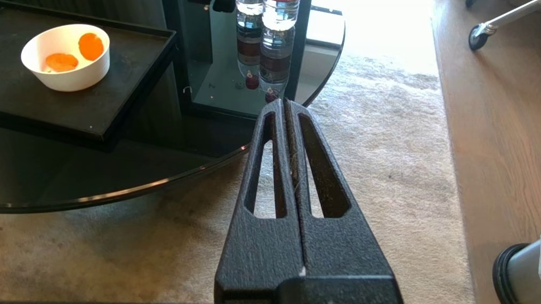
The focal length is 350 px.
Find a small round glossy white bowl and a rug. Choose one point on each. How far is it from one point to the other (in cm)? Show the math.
Small round glossy white bowl: pixel (58, 40), depth ≈ 53.2 cm
Rug: pixel (129, 251), depth ≈ 78.1 cm
Difference in the image plane ≈ 42.1 cm
Depth difference = 78.1 - 53.2 = 24.9 cm
Total distance = √(difference in the image plane² + depth difference²) = √(42.1² + 24.9²) = 48.9 cm
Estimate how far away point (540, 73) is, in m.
1.296
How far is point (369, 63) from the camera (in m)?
1.272
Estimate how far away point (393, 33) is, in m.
1.403
